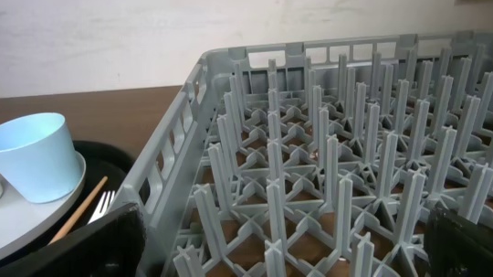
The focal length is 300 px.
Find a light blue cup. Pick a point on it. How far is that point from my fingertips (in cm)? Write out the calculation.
Where the fingertips would meet: pixel (283, 220), depth: about 9.5 cm
Light blue cup: pixel (36, 161), depth: about 30.8 cm
Ahead = object depth - fingertip depth = 30.8 - 9.5 = 21.3 cm
Right of the fingertips: about -26.0 cm
Down from the fingertips: about 1.7 cm
Total distance = sqrt(ahead^2 + right^2 + down^2) = sqrt(21.3^2 + (-26.0)^2 + 1.7^2) = 33.7 cm
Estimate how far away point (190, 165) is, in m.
0.340
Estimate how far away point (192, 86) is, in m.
0.379
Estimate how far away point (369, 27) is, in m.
0.587
